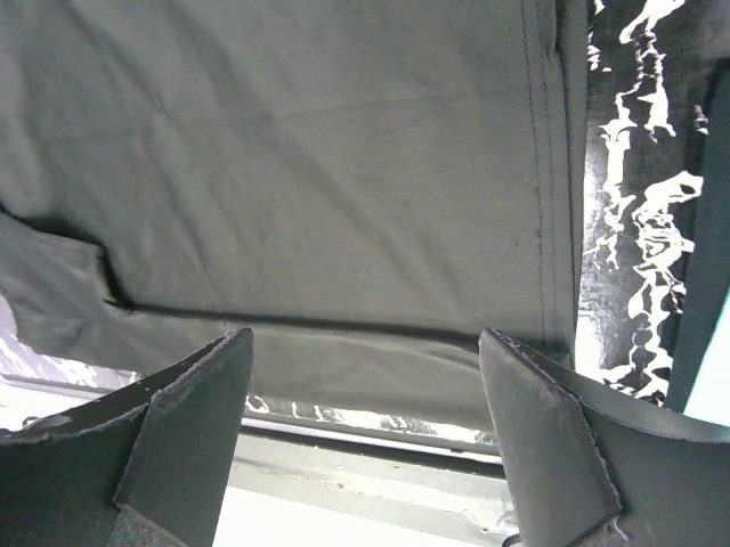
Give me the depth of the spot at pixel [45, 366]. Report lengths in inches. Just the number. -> 22.6
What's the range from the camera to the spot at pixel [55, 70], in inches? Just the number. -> 11.4
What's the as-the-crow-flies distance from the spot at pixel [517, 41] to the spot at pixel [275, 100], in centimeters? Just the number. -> 13.0
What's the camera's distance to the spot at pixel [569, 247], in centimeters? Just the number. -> 23.9
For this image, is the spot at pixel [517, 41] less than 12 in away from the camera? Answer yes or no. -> yes
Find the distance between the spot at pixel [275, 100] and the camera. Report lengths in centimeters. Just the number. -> 25.0
